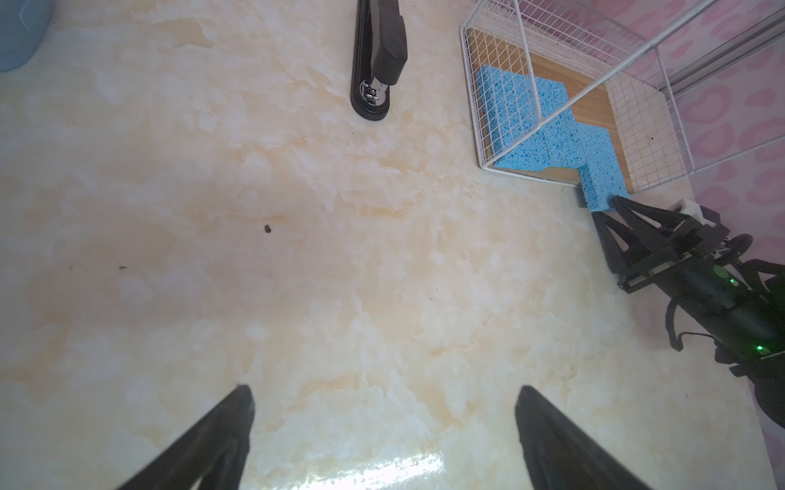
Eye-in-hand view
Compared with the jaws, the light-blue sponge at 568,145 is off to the right.
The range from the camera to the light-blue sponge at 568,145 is thirty-seven centimetres.
